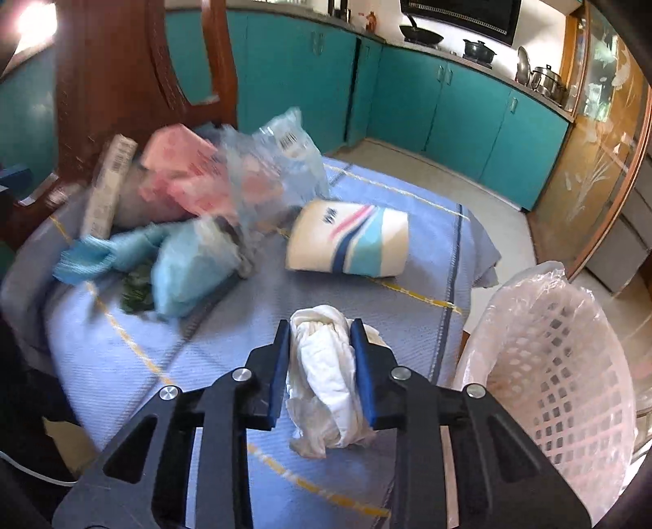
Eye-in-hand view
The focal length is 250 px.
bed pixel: Bed not visible.
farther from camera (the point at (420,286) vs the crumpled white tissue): The point at (420,286).
